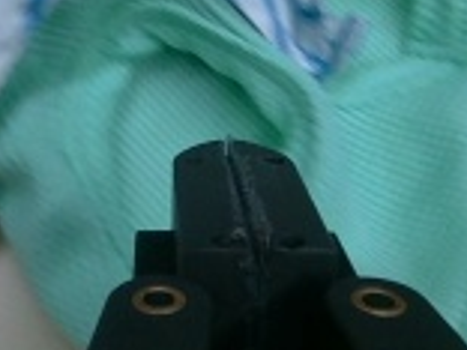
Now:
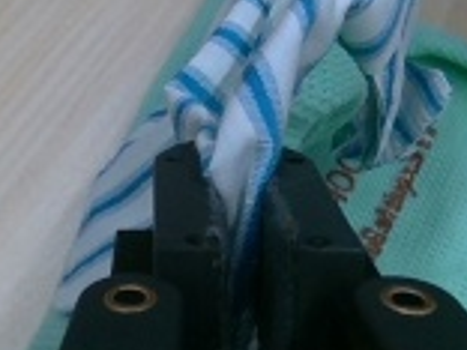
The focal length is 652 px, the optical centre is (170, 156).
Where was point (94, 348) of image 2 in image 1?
on the gripper
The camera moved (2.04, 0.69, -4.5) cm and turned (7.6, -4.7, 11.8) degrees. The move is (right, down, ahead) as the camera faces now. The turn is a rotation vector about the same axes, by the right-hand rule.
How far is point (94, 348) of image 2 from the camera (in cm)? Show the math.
Match in image 1: it moves with the camera, so can't triangulate
Estimated depth: about 6.4 cm
